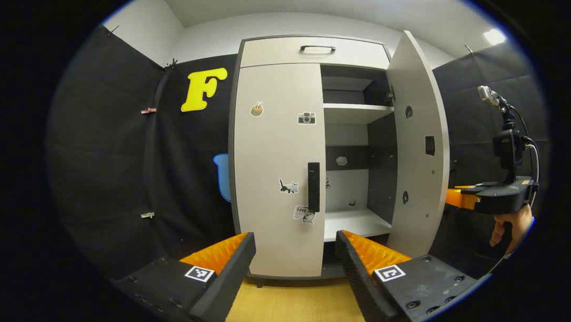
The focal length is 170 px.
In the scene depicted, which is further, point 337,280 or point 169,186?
point 169,186

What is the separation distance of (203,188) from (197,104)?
56.5 cm

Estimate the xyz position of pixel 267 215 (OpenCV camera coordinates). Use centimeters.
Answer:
(-5.3, 18.1, 47.3)

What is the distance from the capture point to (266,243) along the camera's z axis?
1.587 feet

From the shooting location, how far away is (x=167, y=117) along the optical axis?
2.746ft

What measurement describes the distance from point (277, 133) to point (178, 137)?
74.3cm

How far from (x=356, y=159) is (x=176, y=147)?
99.2 cm

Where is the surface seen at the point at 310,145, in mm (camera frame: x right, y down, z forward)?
(68, -46, 452)

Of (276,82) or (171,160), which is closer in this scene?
(276,82)

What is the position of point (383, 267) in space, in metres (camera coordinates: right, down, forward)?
(0.059, 0.077, 0.072)

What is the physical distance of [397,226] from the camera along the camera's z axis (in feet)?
1.408

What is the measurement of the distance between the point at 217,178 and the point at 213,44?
1.155 metres

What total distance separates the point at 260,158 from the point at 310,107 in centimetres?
21.3

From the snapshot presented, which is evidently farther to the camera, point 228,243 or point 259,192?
point 259,192

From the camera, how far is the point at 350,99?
708mm

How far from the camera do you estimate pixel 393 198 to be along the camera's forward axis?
49.6cm

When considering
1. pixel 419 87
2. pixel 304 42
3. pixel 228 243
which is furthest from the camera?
pixel 304 42

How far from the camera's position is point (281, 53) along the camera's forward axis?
45.3 centimetres

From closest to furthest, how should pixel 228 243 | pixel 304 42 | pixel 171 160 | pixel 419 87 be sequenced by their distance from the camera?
pixel 228 243 → pixel 419 87 → pixel 304 42 → pixel 171 160

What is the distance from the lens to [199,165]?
0.892 m

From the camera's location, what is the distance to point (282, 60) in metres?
0.453

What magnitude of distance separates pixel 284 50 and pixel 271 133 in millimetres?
332

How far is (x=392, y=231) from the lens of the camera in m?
0.456
